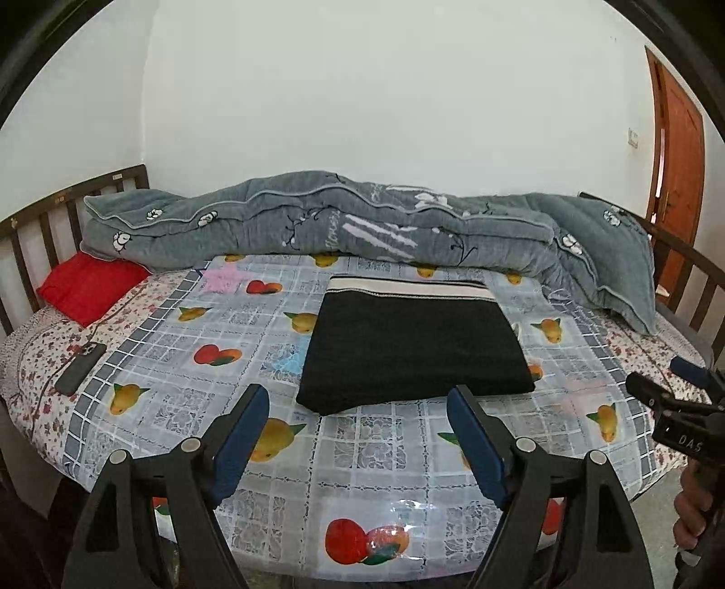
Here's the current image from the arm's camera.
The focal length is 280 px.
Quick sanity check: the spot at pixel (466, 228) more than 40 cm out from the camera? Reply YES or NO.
YES.
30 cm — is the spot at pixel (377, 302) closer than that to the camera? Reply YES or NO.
NO.
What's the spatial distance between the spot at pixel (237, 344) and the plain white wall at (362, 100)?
82.8 cm.
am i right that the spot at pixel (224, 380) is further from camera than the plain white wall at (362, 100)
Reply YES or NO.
NO.
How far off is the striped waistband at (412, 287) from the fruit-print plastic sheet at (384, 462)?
32.6 cm.
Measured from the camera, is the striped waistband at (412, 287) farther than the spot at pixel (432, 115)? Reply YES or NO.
NO.
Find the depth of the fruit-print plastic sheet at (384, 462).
27.0 cm.
